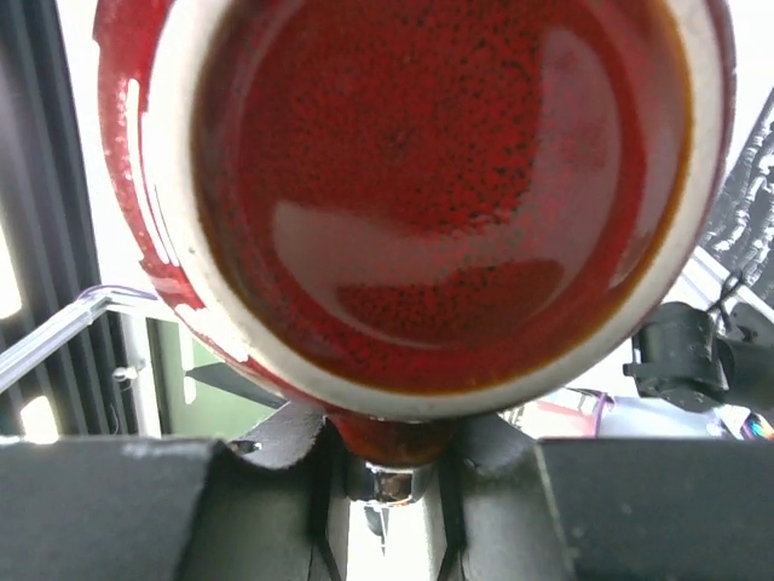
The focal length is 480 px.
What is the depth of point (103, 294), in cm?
80.7
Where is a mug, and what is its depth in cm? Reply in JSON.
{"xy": [413, 211], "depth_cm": 7.3}
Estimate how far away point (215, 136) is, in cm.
6.5
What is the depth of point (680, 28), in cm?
6.4
